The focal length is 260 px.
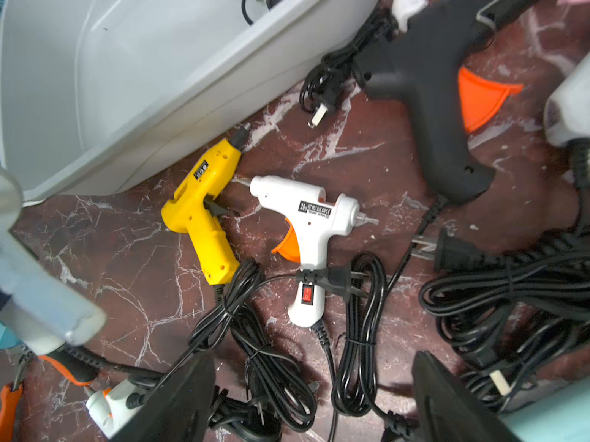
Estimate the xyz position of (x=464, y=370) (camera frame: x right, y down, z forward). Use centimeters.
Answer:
(12.3, 10.1, 17.8)

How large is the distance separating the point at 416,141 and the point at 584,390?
0.176 meters

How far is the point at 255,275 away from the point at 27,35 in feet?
1.482

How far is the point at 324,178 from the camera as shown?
0.791 feet

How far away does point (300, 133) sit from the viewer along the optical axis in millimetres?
257

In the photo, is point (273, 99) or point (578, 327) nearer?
point (578, 327)

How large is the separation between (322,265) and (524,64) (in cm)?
21.3

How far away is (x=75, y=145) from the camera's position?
37.7cm

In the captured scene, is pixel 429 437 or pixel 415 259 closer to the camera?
pixel 429 437

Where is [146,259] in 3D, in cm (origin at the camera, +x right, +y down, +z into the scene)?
(-18.0, 4.4, 32.6)

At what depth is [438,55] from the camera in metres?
0.178

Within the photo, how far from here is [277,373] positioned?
22.6 cm

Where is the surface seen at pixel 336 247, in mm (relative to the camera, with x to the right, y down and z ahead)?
(38, 22, 228)

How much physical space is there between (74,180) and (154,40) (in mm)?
221

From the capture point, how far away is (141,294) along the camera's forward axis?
32.3 cm

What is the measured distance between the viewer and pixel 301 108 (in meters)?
0.235

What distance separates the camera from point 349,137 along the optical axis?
0.771ft

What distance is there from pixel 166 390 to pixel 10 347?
521mm

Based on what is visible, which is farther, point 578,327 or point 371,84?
point 371,84

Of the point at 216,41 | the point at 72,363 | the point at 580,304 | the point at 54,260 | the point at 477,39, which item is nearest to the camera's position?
the point at 580,304

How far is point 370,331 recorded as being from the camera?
0.194 m

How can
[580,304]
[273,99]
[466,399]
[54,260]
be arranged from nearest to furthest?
[466,399] → [580,304] → [273,99] → [54,260]

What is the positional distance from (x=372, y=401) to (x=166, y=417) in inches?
6.66
